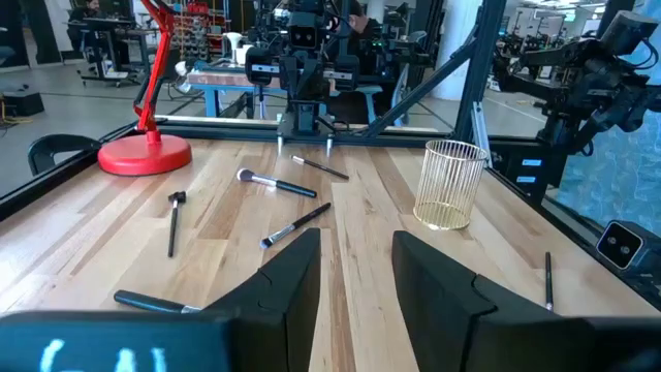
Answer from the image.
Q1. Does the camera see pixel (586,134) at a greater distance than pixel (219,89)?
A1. nope

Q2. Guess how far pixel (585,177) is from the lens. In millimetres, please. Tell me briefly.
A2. Along the camera's viewing axis, pixel (585,177) is 2072 mm out.

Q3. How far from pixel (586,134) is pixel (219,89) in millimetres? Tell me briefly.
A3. A string stretched from pixel (219,89) to pixel (586,134) would measure 1578 mm.

